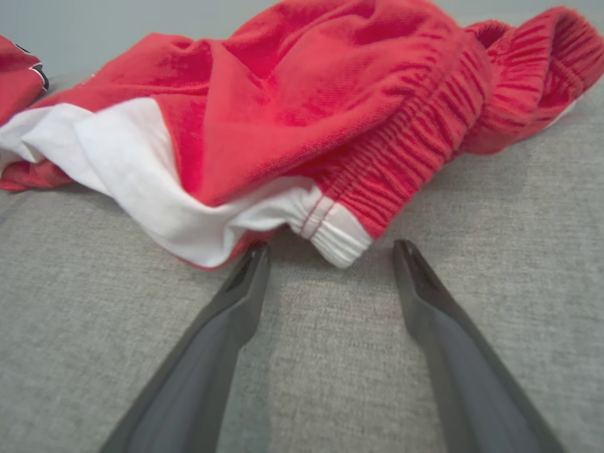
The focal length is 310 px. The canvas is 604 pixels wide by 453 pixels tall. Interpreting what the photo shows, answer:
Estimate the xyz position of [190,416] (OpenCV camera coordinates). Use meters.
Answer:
(-0.020, 0.035, 0.058)

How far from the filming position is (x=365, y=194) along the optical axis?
7.4cm

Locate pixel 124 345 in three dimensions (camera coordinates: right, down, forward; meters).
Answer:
(-0.059, 0.040, 0.106)

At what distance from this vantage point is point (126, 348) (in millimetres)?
105

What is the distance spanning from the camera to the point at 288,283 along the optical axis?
0.341 feet

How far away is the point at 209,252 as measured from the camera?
93mm

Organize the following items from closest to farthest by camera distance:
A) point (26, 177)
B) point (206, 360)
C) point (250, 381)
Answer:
point (206, 360) → point (250, 381) → point (26, 177)

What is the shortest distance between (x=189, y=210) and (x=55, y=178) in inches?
4.97

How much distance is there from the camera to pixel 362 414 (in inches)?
3.02

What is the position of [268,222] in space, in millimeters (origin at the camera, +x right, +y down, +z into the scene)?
(-9, -1, 86)

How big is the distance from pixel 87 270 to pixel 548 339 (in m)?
0.16

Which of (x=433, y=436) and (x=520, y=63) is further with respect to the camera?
(x=520, y=63)

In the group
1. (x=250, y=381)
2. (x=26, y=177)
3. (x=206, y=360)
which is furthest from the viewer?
(x=26, y=177)

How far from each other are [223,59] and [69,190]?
121 mm

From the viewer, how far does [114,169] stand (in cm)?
8.5

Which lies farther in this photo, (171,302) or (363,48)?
(171,302)

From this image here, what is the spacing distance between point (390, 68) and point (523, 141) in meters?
0.09

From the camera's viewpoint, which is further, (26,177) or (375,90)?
(26,177)

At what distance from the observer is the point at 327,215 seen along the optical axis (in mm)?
78

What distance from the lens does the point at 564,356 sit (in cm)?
7.2

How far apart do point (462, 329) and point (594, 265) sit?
0.05 m

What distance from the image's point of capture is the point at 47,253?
14.5cm

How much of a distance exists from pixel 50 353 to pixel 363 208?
12.1 centimetres
